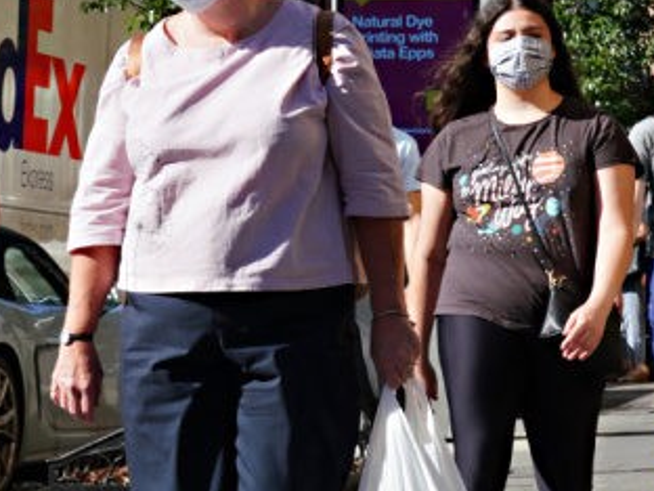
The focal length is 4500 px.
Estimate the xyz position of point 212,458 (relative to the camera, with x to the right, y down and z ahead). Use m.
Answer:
(-0.23, 0.42, 8.96)

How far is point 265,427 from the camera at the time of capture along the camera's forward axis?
8.86 metres

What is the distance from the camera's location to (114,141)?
9212mm

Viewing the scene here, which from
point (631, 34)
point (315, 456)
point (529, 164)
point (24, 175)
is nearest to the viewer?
point (315, 456)

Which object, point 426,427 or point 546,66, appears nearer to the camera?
point 426,427

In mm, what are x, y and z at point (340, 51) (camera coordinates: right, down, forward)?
(27, -389, 9039)

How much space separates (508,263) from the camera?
1182cm

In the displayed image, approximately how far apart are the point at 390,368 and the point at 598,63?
63190mm

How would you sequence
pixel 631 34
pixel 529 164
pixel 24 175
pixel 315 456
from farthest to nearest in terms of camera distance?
pixel 631 34, pixel 24 175, pixel 529 164, pixel 315 456

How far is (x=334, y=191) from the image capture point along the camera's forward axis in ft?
29.9

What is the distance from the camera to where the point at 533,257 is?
11.8m

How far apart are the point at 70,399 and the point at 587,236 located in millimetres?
2954

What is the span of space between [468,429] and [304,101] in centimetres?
281

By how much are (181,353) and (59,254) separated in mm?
20925

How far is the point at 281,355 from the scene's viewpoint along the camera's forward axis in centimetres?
886

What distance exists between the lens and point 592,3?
2938 inches

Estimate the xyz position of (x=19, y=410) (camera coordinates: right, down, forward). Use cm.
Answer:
(-152, 81, 2224)

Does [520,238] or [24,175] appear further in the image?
[24,175]

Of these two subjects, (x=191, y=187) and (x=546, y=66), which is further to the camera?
(x=546, y=66)

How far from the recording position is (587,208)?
11.9m

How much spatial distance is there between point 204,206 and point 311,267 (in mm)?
251

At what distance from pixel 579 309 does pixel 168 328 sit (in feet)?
9.19

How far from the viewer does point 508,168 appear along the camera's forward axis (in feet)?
38.8
